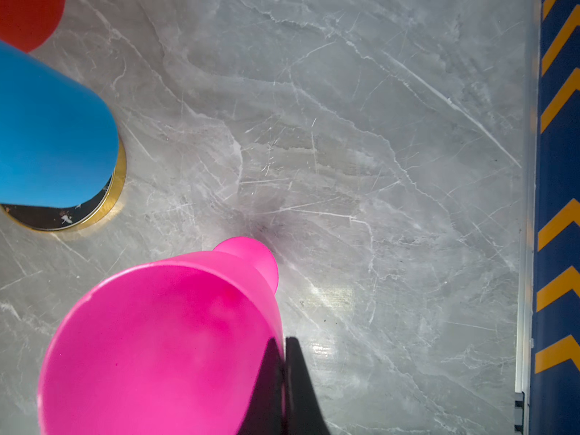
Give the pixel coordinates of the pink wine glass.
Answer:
(162, 339)

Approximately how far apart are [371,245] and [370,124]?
0.487 feet

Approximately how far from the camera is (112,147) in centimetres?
16.2

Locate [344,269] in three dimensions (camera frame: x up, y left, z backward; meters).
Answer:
(-0.062, -0.070, -0.317)

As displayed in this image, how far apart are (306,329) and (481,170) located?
0.300m

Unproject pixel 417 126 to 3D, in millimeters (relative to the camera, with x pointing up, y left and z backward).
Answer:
(112, -166, -322)

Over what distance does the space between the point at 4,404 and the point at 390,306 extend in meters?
0.499

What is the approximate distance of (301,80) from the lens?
0.316m

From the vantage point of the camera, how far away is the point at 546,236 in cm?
36.0

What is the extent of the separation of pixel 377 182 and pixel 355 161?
0.128ft

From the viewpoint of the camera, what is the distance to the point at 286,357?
0.267 feet

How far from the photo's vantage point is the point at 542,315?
1.181 ft

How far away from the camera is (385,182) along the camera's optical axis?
320 mm

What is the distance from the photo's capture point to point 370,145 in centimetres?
32.0

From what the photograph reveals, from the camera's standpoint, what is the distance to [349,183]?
318 mm
